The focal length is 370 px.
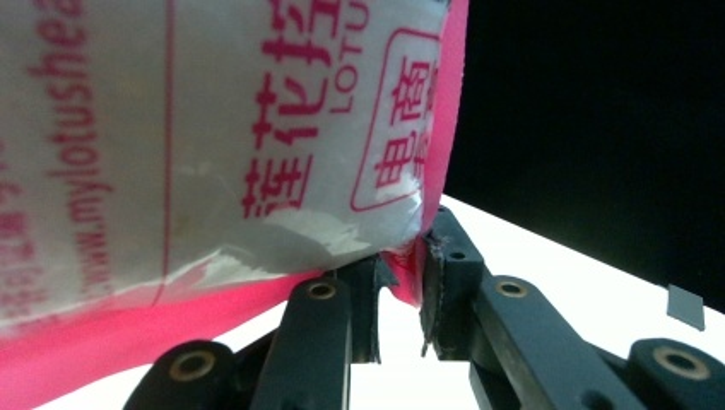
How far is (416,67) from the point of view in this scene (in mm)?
60

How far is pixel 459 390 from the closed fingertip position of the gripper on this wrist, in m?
0.10

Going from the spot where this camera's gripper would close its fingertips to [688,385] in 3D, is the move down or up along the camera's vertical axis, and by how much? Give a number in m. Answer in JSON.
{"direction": "down", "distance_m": 0.018}

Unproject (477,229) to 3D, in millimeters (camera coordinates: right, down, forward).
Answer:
(90, 20, 284)

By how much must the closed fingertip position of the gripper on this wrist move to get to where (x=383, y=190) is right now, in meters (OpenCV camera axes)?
(-0.006, -0.009, -0.040)

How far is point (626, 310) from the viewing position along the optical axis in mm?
224

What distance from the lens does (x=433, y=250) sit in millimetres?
79

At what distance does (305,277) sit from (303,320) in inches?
0.80

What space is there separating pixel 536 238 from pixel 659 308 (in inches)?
3.36

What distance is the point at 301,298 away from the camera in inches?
2.73

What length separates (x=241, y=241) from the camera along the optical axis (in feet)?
0.21

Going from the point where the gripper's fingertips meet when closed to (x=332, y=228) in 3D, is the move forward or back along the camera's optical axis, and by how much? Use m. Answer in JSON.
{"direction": "back", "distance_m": 0.040}

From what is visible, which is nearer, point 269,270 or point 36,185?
point 36,185

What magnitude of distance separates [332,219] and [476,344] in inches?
1.56

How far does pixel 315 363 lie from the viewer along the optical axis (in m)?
0.05

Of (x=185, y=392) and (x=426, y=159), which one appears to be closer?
(x=185, y=392)

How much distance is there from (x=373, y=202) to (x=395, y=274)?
0.03 metres

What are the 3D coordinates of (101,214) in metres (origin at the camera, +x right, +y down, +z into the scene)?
(-0.034, 0.001, 0.048)

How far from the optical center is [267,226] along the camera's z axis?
0.210 feet

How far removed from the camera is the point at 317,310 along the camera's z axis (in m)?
0.07

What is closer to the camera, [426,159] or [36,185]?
[36,185]

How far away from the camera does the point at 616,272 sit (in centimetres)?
25.7

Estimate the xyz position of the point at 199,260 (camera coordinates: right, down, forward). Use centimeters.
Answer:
(-2.7, 0.9, 6.2)

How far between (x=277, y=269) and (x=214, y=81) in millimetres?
39
